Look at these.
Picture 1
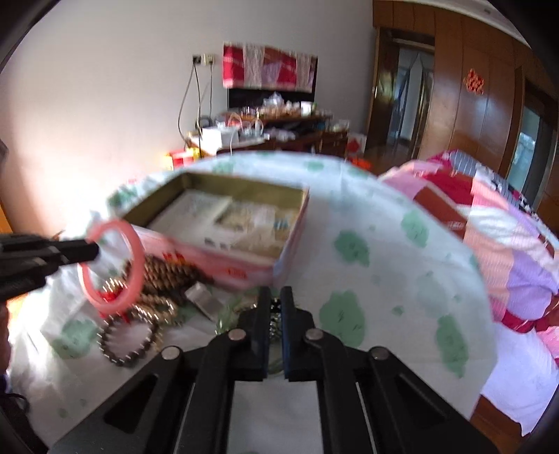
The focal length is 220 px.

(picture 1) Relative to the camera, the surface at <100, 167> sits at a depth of one hundred six centimetres.
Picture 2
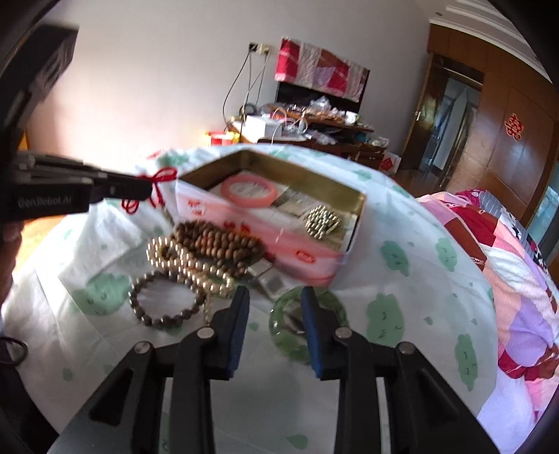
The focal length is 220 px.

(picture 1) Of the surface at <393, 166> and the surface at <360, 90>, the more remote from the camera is the surface at <393, 166>.
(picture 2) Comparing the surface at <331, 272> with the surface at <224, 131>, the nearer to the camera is the surface at <331, 272>.
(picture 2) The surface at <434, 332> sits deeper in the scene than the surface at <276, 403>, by five centimetres.
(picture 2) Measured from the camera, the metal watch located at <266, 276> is seventeen centimetres away.
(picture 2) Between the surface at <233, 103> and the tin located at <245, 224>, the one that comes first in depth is the tin located at <245, 224>.
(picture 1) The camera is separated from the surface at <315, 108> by one hundred fifty-four centimetres.
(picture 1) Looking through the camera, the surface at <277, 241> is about twenty-five centimetres away.
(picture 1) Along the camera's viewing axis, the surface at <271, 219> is twenty-eight centimetres out.
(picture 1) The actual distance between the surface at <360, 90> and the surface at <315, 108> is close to one hundred thirty-two centimetres.
